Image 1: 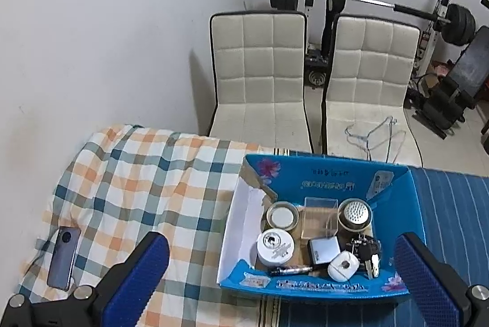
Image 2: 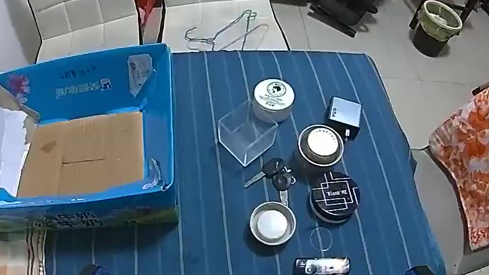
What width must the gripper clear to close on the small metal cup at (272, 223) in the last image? About 64 millimetres.
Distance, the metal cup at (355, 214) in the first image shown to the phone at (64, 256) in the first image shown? About 626 millimetres.
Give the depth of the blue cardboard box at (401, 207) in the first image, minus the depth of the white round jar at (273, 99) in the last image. -72 millimetres.
